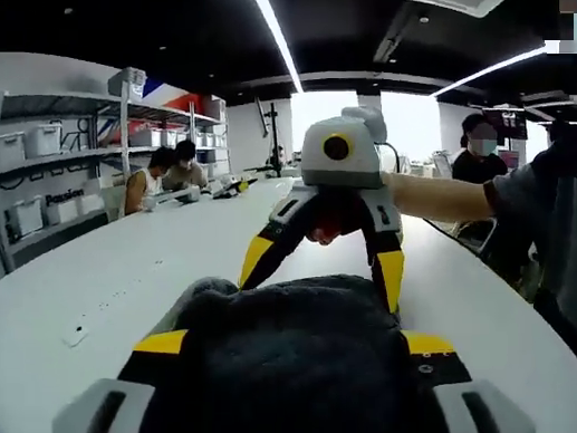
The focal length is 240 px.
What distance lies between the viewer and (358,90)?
16.717ft

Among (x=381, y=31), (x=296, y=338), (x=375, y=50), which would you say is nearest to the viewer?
(x=296, y=338)

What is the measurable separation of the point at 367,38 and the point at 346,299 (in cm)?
428.9

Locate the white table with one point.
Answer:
[54, 326]

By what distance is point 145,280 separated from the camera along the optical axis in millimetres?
336

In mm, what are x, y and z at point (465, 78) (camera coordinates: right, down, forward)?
(3681, -3024, 3289)

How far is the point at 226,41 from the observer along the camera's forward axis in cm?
278.8

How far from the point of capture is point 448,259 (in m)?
0.325

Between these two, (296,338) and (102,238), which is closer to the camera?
(296,338)

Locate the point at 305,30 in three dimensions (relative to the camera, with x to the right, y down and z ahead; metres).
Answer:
(0.199, -2.887, 2.813)

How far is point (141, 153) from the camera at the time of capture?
257.2 cm

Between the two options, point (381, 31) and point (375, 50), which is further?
point (375, 50)

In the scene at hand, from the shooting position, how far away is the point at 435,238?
42.1 centimetres

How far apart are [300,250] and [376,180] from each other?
0.245 metres

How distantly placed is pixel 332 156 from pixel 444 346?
17.5 cm

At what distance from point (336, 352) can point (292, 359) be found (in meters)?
0.018

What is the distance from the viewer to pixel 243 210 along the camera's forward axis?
32.09 inches

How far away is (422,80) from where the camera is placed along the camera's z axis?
3.949 meters
